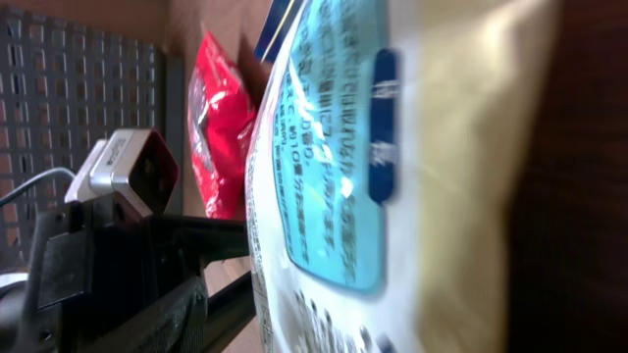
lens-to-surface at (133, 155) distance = 17.1 centimetres
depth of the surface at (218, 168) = 23.3 centimetres
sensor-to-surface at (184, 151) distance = 52.2 centimetres
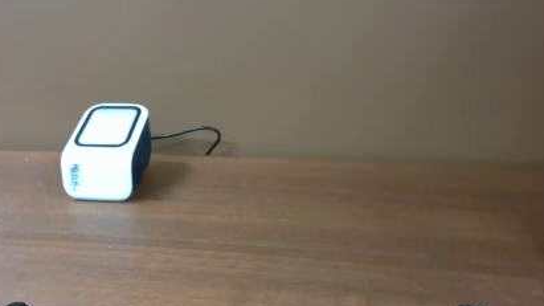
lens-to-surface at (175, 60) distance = 60.0 centimetres
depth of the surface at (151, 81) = 61.3 centimetres
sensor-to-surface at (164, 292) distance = 36.7 centimetres
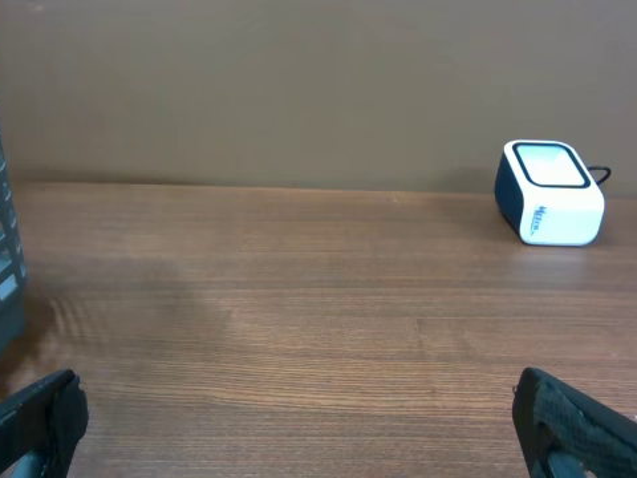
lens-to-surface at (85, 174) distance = 62.7 centimetres
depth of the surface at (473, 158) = 61.4 centimetres
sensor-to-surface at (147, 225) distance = 51.0 centimetres
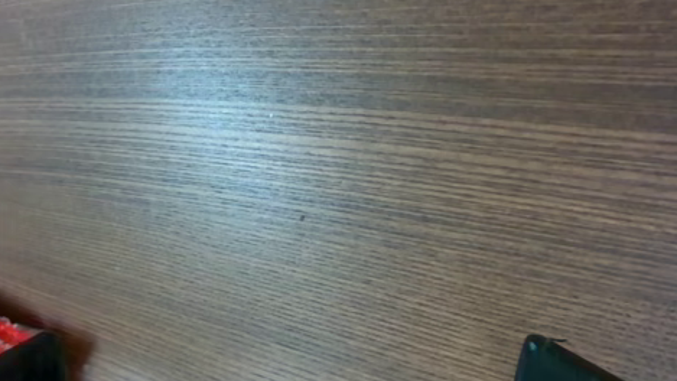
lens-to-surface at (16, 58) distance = 26.1 centimetres
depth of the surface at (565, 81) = 15.8 centimetres
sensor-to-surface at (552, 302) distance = 16.0 centimetres
